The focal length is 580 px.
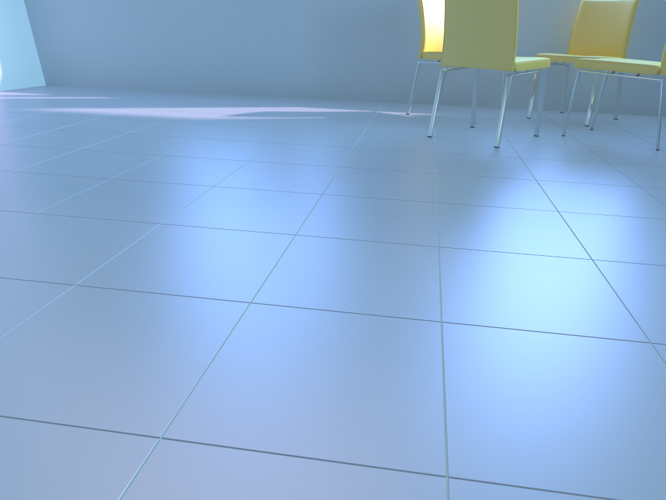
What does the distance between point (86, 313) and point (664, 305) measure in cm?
109

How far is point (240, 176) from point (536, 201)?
97 centimetres

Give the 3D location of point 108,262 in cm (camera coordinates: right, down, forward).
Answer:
(-48, 3, 124)

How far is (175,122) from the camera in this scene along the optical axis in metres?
3.00

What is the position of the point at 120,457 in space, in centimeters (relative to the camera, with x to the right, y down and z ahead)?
(-25, 25, 69)

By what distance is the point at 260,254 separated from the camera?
1.31 metres

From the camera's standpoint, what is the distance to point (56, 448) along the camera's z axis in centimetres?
70

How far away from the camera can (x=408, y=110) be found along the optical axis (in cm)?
354

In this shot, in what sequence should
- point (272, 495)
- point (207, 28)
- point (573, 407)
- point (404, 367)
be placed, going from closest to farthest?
point (272, 495), point (573, 407), point (404, 367), point (207, 28)

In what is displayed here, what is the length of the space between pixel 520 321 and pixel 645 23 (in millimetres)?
3504

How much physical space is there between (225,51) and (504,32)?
7.59 ft

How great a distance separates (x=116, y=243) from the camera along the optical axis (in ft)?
4.42

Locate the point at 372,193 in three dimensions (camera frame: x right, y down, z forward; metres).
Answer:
(0.13, -0.18, 1.82)

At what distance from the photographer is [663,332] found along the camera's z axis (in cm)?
102

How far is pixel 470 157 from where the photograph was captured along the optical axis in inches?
94.5

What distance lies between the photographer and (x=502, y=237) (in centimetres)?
147

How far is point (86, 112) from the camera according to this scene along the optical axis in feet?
10.6

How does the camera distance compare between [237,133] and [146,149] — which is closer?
[146,149]

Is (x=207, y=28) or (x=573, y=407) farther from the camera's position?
(x=207, y=28)

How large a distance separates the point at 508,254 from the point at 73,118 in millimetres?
2541

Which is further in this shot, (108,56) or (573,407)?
(108,56)

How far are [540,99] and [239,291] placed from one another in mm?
2279

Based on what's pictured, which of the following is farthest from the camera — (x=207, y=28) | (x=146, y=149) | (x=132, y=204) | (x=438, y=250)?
(x=207, y=28)
